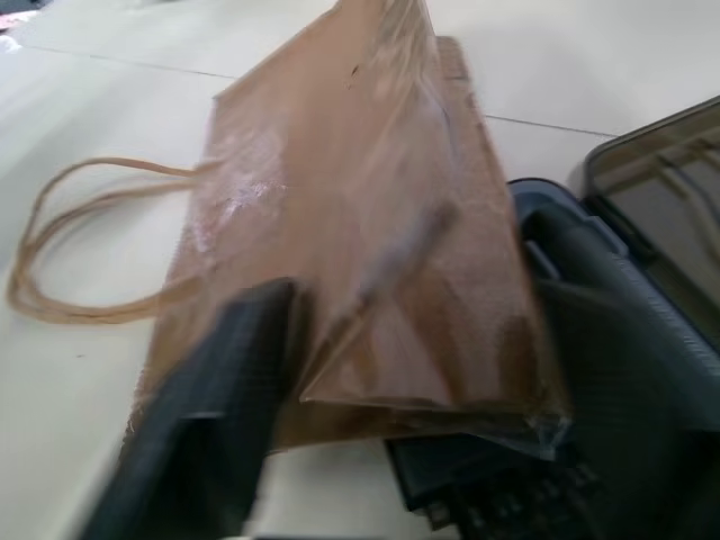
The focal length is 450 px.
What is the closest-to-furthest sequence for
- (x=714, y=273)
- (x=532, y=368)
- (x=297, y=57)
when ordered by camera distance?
(x=532, y=368) < (x=714, y=273) < (x=297, y=57)

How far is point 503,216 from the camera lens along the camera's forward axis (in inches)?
3.58

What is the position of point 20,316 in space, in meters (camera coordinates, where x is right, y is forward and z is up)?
(-0.137, 0.181, -0.019)

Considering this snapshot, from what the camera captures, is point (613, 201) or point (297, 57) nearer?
point (613, 201)

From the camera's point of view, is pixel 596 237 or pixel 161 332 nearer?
pixel 596 237

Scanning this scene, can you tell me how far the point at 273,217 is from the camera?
13.5 centimetres

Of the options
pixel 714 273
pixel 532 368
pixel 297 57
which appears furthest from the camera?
pixel 297 57

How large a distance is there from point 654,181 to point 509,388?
102 millimetres

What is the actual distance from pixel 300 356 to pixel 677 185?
0.407 feet

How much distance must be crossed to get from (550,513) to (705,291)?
0.233ft

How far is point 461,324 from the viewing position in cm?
7.7

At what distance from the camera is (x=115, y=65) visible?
35.1cm

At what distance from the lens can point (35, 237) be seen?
0.216m

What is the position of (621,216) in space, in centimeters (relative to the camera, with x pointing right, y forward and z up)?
(7.9, 12.9, 1.6)

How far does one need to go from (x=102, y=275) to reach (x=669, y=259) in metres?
0.201

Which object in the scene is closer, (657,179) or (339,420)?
(339,420)

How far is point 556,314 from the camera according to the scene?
3.17 inches

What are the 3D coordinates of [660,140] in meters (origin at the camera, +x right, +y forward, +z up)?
(0.101, 0.144, 0.043)

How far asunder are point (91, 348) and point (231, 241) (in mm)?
66

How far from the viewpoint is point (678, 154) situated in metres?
0.139

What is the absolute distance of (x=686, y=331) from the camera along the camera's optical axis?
6.5 cm

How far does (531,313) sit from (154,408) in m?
0.063

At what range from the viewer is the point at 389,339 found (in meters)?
0.079
